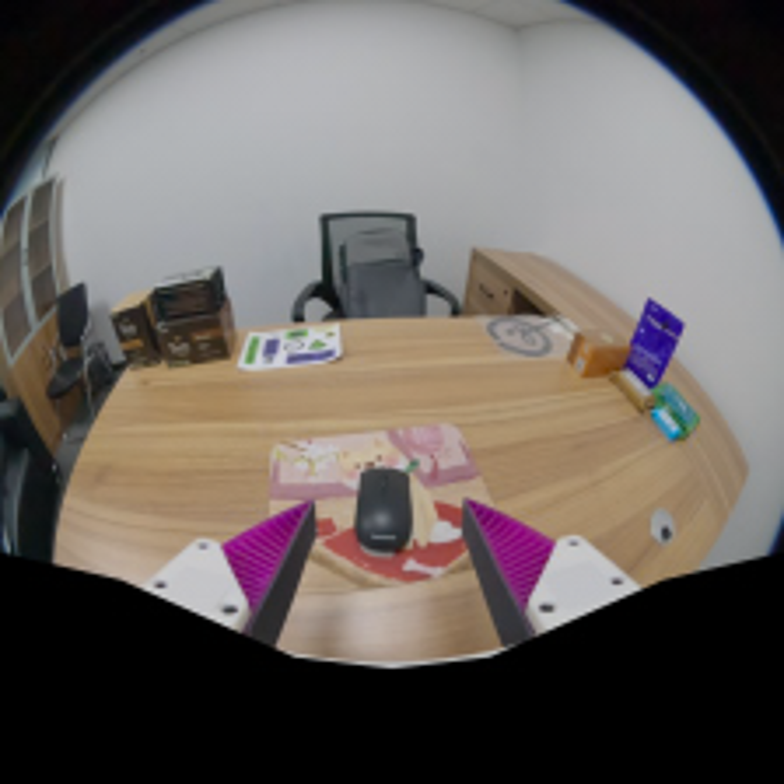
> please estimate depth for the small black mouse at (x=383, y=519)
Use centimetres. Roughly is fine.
28 cm.
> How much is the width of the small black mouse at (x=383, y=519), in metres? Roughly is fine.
0.05 m.
